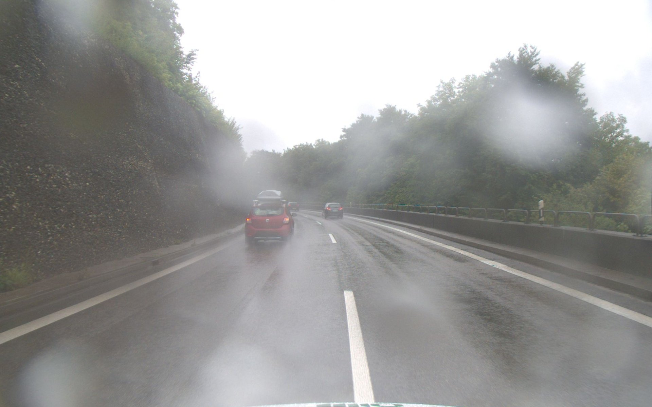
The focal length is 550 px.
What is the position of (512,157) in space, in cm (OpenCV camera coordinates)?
(1105, -249, 3335)

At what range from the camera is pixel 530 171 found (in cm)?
3168

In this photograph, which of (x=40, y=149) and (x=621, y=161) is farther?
(x=621, y=161)

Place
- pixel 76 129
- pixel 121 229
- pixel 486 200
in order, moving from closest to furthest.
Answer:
pixel 76 129 → pixel 121 229 → pixel 486 200

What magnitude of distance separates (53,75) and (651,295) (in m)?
12.9

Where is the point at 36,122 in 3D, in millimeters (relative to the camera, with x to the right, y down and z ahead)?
(-6038, -1522, 11248)

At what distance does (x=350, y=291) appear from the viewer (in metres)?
9.55

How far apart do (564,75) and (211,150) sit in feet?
89.7

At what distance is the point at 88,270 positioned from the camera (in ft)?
33.4

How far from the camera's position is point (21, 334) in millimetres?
6467

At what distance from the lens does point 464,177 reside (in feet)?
135

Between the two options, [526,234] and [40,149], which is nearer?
[40,149]

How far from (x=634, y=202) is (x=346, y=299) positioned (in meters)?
19.1

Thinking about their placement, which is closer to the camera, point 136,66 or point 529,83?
point 136,66

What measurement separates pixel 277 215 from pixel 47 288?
401 inches

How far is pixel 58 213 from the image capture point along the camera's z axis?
433 inches

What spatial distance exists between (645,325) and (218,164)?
27411mm

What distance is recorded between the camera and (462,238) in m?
20.8

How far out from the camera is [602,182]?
2688 centimetres

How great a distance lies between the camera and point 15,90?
1077cm

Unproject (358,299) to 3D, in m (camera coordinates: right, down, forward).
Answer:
(0.44, 1.52, 8.77)

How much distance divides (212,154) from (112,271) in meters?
19.9

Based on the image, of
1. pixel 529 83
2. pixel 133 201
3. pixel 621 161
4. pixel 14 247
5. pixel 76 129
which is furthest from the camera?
pixel 529 83
